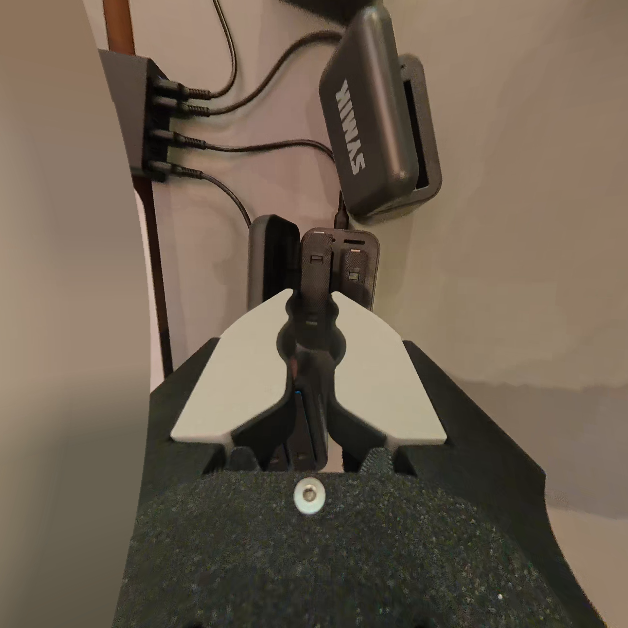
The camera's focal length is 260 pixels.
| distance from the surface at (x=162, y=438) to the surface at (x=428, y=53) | 10.4 in. |
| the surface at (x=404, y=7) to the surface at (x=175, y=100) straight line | 6.5 in. |
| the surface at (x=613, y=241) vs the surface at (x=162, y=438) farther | The surface at (x=613, y=241). |
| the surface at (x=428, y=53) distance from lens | 7.1 in. |
